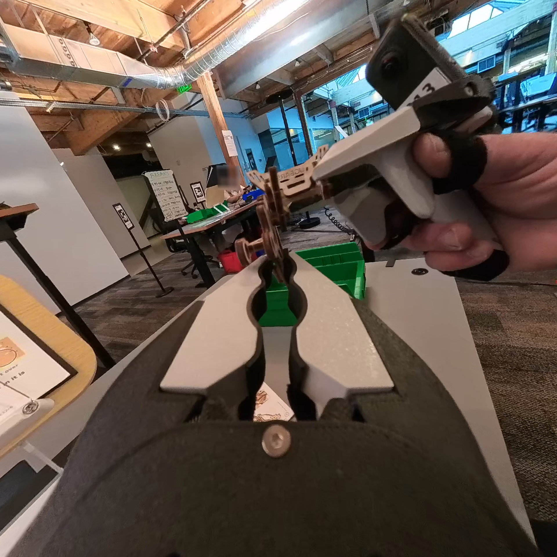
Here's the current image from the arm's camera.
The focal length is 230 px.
[request] Estimate the true distance between the pale flat plate near x=294, y=180 and the spot at x=141, y=60. (in cm)
[reply] Best guess: 518.6 centimeters.
[request] With the pale flat plate near x=294, y=180 as zero, what's the depth of the spot at x=542, y=71, in cm?
[reply] 415.8 centimeters.
[request] Please give distance of the spot at x=85, y=280 from the spot at x=247, y=260. (in cm)
[reply] They're about 499.9 centimeters apart.
